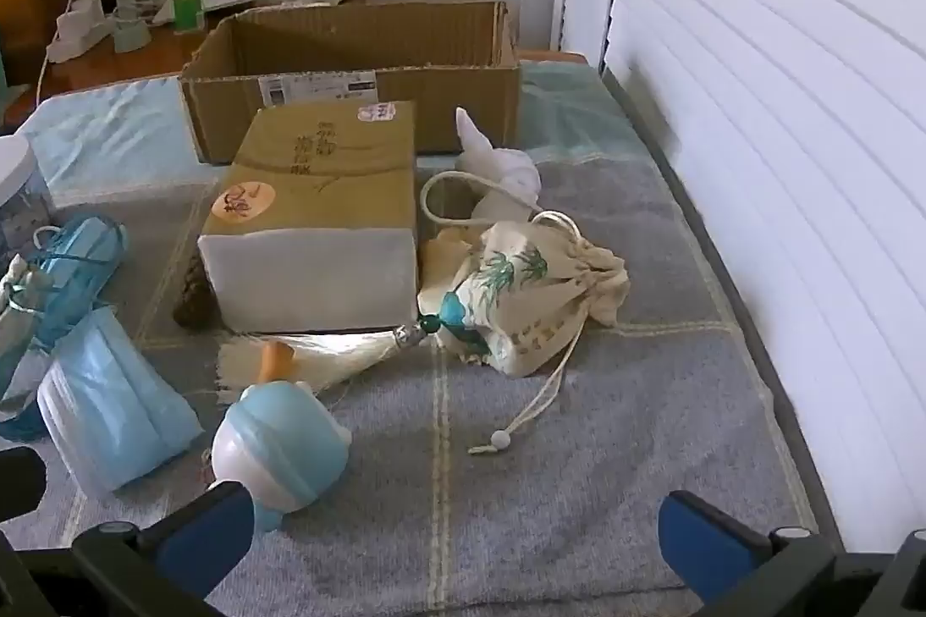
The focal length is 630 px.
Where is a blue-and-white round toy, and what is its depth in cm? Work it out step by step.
Position in the image: (279, 439)
Edge pixels: (236, 402), (318, 497)
Apparent span = √((318 - 236)² + (497 - 402)²) = 125 px
Physical span ≈ 4.4 cm
Depth = focal length · physical span / apparent span = 630 · 4.4 / 125 = 22.2 cm
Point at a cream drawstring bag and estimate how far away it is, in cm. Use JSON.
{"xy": [515, 290], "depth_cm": 25.5}
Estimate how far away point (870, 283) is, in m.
0.214
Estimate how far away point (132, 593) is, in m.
0.066
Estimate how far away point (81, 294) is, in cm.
29.7
